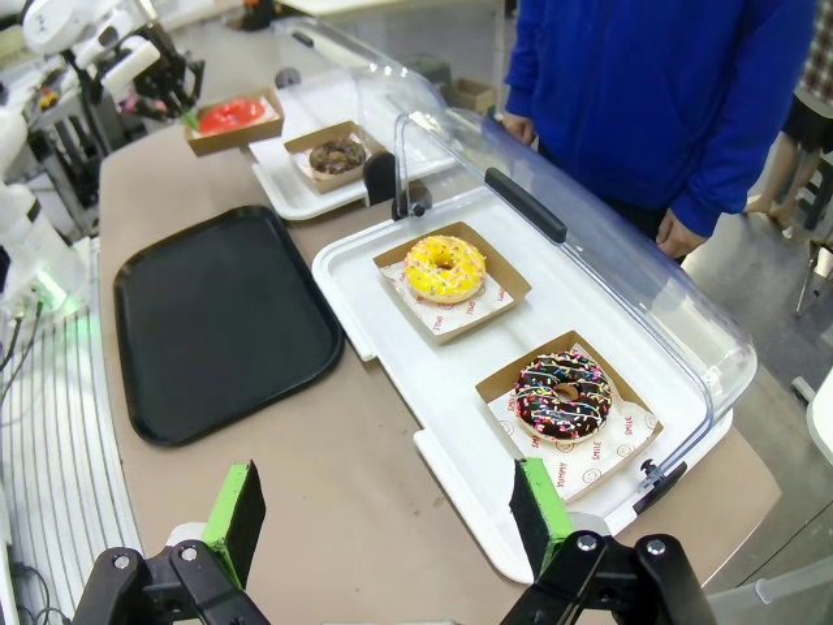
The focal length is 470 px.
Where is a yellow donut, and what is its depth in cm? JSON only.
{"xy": [444, 266], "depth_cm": 54.6}
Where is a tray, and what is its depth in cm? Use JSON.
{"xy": [215, 341], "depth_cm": 52.9}
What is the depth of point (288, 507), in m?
0.41
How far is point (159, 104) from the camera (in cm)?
54.4
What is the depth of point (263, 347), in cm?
52.1
